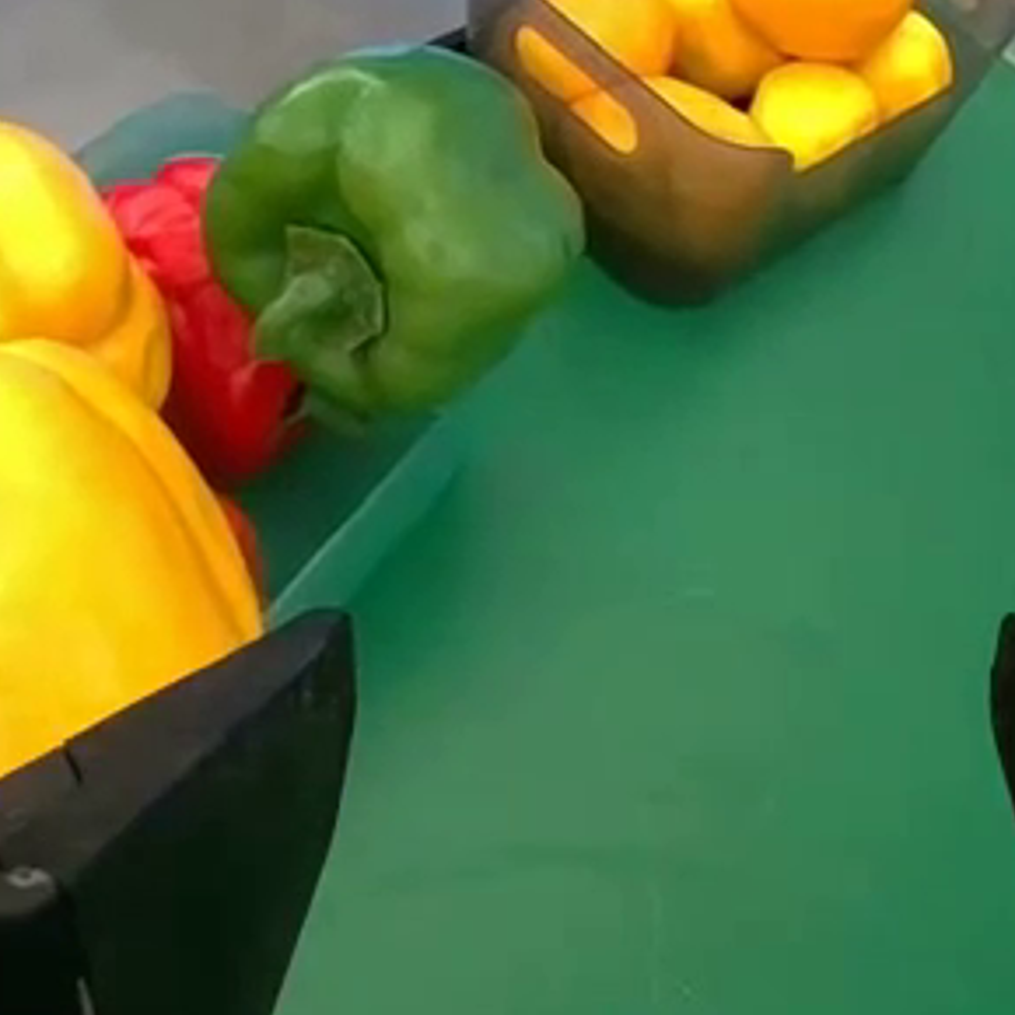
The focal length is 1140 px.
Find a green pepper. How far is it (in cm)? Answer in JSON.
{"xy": [397, 232], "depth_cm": 22.6}
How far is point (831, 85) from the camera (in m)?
0.42
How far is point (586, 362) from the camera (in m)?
0.38
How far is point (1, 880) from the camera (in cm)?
5.7
